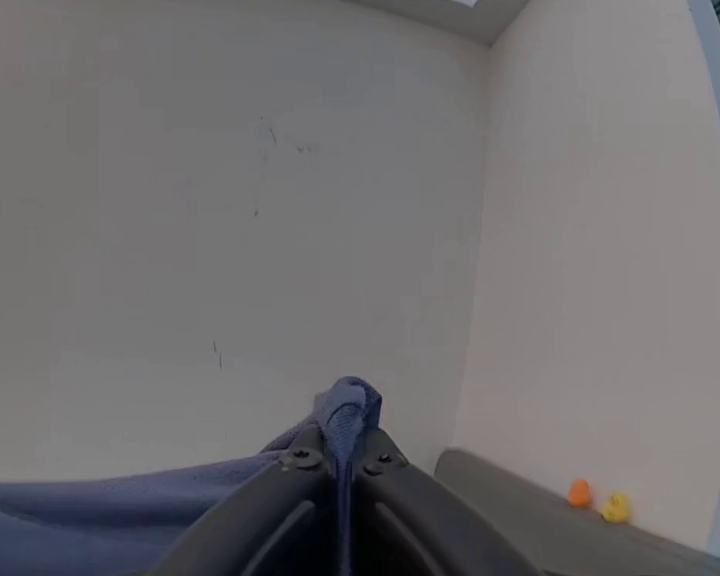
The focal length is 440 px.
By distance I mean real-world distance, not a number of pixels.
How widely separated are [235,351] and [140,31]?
3.600 feet

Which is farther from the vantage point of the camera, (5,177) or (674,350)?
(5,177)

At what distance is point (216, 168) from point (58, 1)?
974 mm

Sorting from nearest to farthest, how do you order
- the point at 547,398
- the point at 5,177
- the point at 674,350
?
the point at 674,350 → the point at 547,398 → the point at 5,177

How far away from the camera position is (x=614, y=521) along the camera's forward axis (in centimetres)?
56.8

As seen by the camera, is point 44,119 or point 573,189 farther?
point 44,119

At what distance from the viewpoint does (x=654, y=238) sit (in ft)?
2.139

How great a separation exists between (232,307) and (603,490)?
37.31 inches

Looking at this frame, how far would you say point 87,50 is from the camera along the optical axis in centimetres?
110.8

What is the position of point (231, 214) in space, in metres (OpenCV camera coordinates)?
(-0.356, -0.200, 1.158)

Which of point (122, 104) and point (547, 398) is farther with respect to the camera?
point (122, 104)

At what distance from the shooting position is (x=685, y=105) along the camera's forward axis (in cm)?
58.7

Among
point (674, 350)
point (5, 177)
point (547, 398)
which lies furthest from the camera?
point (5, 177)

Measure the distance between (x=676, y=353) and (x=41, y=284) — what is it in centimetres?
143.4

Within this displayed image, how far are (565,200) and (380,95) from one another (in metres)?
0.705

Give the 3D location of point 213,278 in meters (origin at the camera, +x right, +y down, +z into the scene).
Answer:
(-0.390, -0.022, 1.123)

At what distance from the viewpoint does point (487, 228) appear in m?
1.292

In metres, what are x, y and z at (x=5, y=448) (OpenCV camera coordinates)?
(-0.971, 0.474, 0.901)

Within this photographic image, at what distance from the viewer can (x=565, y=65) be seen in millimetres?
987

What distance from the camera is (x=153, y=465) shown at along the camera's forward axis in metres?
1.012

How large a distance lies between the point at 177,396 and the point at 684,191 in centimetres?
120.3

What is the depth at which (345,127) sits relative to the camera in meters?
1.274

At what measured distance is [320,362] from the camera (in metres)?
1.159
